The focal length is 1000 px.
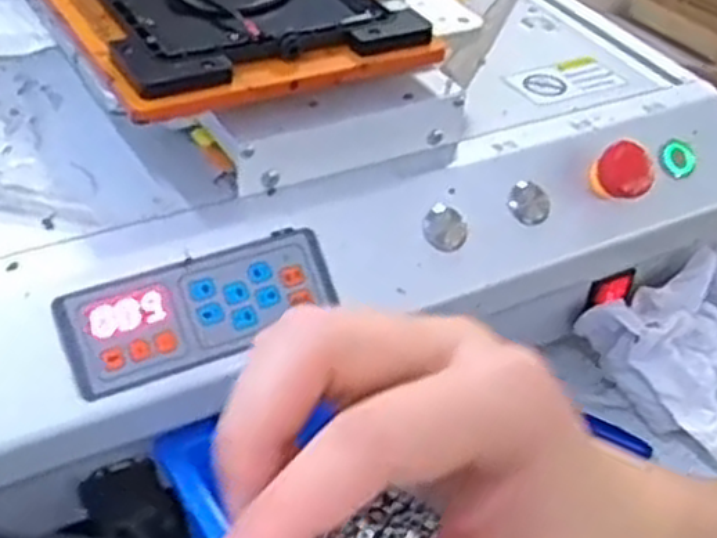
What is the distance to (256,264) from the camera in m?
0.427

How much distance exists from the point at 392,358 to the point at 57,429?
0.677 feet

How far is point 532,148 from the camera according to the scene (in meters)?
0.501

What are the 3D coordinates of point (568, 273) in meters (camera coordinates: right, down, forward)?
(0.106, 0.002, 0.503)

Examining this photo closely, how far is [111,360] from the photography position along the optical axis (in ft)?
1.303

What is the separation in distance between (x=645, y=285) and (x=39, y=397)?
0.341 m

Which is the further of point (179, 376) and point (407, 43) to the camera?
point (407, 43)

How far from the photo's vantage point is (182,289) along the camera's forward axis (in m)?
0.413

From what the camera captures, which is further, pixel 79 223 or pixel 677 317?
pixel 677 317

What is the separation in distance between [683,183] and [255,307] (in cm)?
25.3

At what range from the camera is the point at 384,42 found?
45.7 cm

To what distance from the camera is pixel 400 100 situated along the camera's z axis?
472 mm

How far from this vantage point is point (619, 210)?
0.507m

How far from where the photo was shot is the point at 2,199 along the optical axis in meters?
0.426

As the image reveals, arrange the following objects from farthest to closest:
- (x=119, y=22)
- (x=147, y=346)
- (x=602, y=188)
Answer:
(x=602, y=188) → (x=119, y=22) → (x=147, y=346)

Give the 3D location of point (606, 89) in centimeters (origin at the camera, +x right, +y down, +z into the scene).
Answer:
(13.8, -10.0, 55.1)

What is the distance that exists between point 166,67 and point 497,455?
0.259 meters

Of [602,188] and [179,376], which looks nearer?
[179,376]

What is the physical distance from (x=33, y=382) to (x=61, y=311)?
0.098 ft

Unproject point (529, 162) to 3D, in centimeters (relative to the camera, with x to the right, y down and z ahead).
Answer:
(8.5, -5.3, 49.6)

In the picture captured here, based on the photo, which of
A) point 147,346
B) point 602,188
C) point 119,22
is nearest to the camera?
point 147,346

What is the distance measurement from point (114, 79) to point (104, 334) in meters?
0.109

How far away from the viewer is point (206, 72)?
418mm
